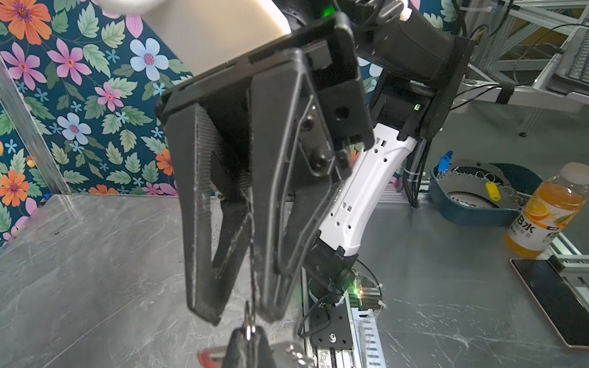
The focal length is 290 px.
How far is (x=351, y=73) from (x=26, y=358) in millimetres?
675

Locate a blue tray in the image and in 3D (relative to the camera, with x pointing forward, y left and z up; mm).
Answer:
(480,201), at (786, -447, -39)

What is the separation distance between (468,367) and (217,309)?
0.575 meters

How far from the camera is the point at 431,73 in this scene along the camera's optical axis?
0.370 m

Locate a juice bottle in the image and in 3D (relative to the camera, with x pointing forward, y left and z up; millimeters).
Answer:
(547,209), at (626, -470, -45)

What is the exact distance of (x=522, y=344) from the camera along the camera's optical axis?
560mm

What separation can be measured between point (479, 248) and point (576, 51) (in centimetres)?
37.7

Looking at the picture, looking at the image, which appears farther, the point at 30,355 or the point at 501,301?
the point at 501,301

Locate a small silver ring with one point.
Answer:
[248,322]

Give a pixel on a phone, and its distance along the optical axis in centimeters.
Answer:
(560, 302), 61.9 centimeters

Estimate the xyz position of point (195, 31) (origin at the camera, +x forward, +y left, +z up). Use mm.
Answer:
(115, 42, 60)

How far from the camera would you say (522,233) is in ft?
2.217

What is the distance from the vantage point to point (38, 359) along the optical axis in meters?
0.444

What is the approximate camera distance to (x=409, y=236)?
71.7 centimetres

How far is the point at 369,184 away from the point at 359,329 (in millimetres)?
258

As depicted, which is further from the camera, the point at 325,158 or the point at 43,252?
the point at 43,252

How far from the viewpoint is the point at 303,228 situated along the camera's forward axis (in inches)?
4.82

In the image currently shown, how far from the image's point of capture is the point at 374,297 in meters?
0.580

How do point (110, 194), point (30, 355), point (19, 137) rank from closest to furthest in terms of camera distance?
point (30, 355), point (19, 137), point (110, 194)

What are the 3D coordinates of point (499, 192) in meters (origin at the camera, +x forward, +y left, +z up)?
(0.783, -0.488, -0.019)

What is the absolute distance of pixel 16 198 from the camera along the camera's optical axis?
657 millimetres
